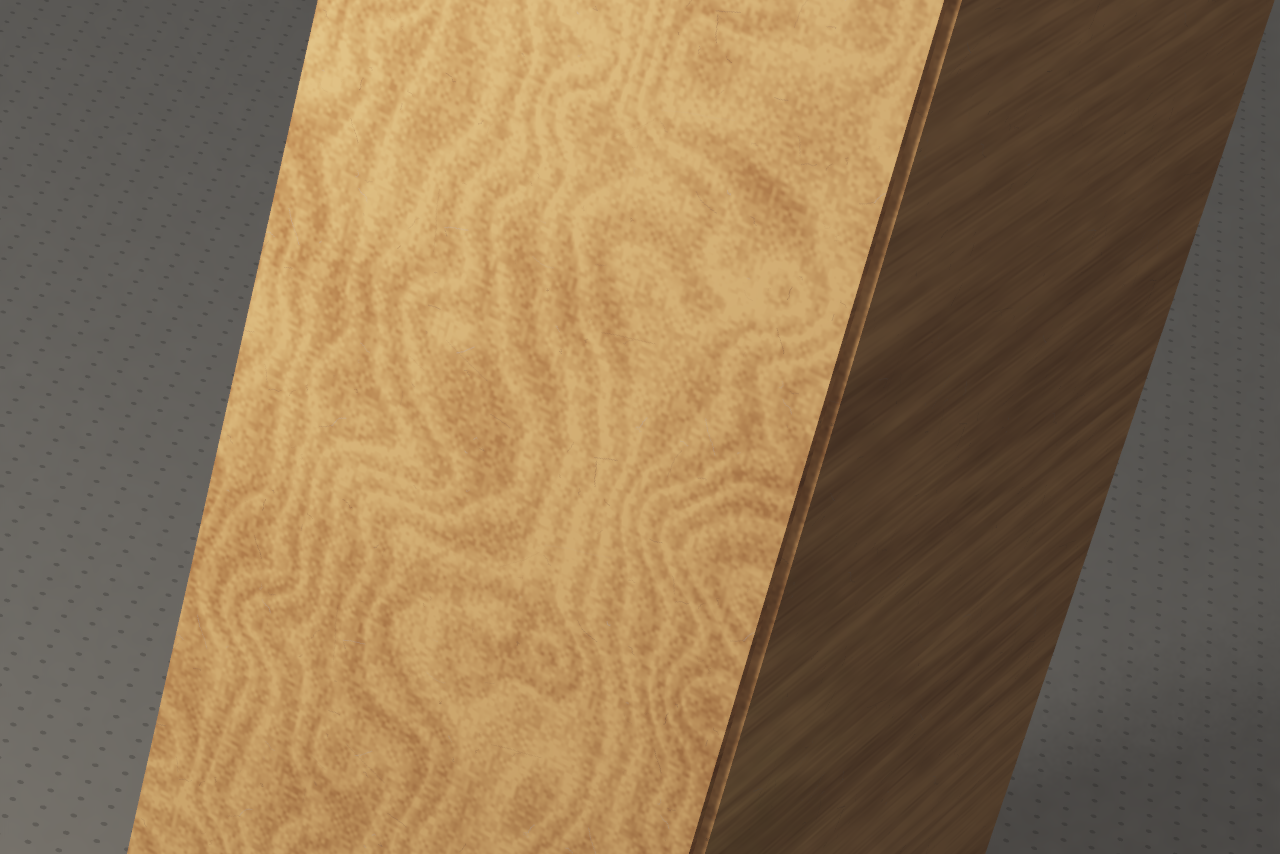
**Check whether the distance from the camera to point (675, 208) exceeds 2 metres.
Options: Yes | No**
No

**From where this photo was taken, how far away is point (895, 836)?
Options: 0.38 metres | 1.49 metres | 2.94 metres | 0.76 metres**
1.49 metres

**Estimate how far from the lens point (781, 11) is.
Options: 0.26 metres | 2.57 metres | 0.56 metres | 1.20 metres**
1.20 metres

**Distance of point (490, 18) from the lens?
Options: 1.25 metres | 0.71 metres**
1.25 metres

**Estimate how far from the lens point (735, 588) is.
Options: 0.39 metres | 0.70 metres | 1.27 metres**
1.27 metres

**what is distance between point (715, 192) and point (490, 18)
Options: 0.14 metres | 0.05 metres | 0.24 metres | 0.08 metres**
0.08 metres

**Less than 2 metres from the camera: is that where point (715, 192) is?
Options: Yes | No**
Yes

